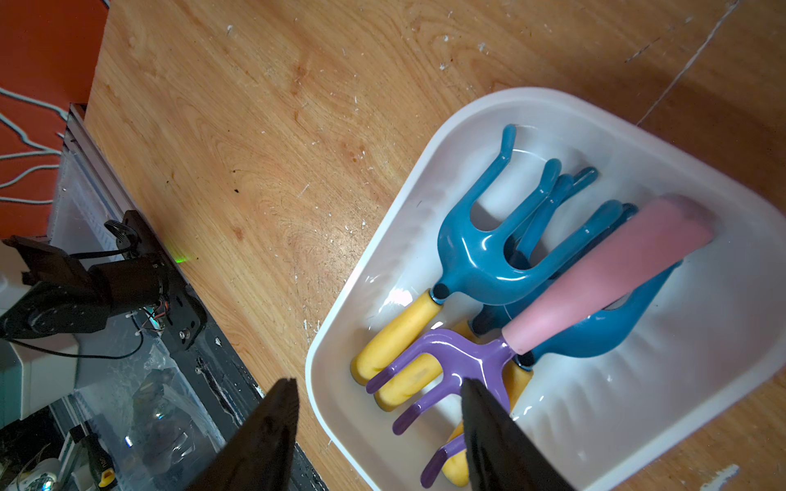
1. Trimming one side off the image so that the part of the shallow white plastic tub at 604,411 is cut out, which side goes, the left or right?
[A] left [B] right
[B]
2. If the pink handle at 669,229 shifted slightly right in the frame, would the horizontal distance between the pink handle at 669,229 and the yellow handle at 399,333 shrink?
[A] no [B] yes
[A]
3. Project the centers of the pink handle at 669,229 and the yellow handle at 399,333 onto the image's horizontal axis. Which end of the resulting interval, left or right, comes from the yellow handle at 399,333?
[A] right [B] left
[B]
